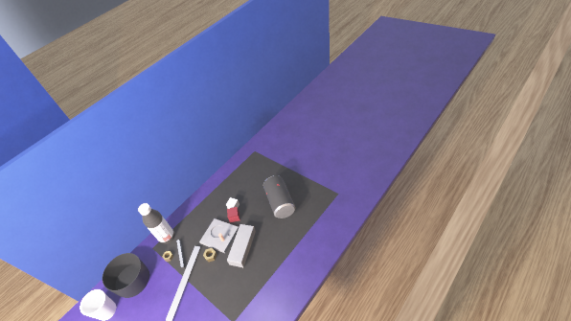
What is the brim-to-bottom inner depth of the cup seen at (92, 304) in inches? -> 2.5 inches
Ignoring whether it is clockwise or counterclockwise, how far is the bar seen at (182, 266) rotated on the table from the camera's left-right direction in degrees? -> 69°
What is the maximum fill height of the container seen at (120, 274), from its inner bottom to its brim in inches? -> 2.4 inches
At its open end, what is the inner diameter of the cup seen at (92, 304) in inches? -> 2.2 inches
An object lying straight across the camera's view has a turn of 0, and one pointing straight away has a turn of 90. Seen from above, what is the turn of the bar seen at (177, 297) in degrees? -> 79°
